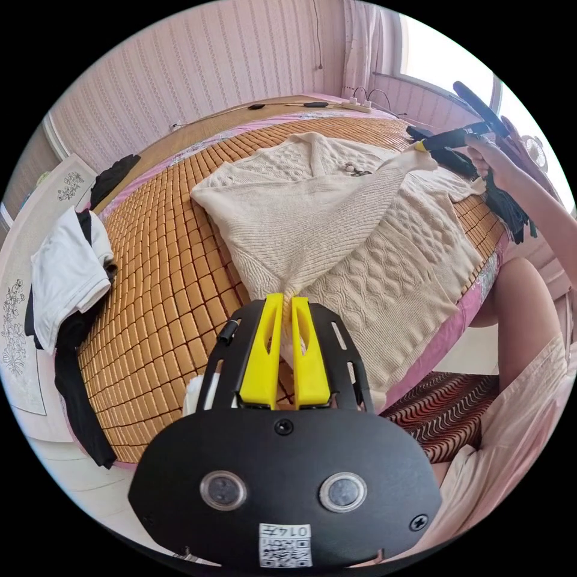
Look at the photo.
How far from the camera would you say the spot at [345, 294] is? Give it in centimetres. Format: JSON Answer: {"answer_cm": 19.6}
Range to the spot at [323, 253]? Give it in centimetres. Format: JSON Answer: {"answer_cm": 19.2}
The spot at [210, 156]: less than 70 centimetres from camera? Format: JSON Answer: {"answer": true}
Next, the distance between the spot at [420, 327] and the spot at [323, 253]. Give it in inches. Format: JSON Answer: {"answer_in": 6.1}
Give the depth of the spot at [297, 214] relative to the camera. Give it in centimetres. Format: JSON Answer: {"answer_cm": 25.1}
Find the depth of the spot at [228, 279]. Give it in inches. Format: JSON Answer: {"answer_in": 8.9}
